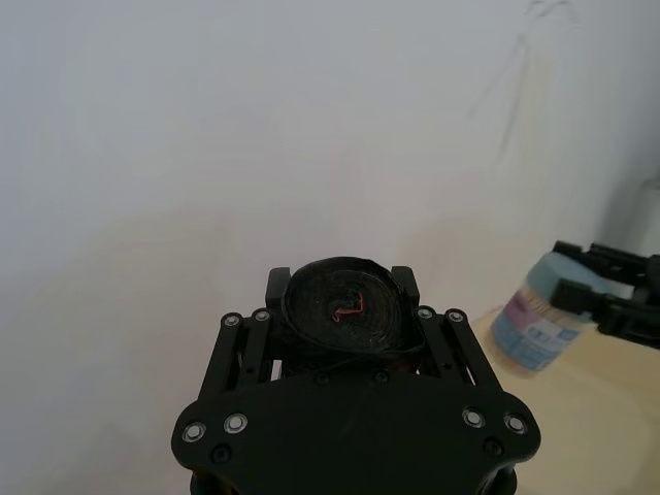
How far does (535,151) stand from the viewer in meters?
0.53

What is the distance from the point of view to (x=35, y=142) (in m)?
0.18

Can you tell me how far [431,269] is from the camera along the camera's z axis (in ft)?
1.49

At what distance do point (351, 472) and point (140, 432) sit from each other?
0.23 meters

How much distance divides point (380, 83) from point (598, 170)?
587 millimetres

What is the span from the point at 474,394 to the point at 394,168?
0.27 meters

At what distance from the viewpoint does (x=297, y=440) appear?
10.3 cm

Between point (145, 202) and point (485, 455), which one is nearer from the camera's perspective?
point (485, 455)

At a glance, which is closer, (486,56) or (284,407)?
(284,407)

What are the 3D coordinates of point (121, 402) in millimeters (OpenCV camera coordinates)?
(-131, 97, 254)

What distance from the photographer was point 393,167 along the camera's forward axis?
35.5cm

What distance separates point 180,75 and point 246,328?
144 mm

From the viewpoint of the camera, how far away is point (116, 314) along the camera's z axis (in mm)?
232

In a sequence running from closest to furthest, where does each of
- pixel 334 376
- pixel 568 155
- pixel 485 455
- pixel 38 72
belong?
pixel 485 455 → pixel 334 376 → pixel 38 72 → pixel 568 155

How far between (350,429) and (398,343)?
49 mm

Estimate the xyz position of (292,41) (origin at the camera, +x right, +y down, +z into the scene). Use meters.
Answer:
(-0.023, -0.132, 0.257)

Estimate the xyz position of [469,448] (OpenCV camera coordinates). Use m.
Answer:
(0.035, 0.050, 0.101)

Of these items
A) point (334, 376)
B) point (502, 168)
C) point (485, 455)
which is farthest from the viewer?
point (502, 168)

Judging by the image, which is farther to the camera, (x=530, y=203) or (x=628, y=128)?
(x=628, y=128)

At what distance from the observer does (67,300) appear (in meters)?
0.21

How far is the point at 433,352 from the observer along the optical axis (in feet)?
0.47

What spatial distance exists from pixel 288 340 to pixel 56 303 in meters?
0.14

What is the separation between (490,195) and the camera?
49.2 cm
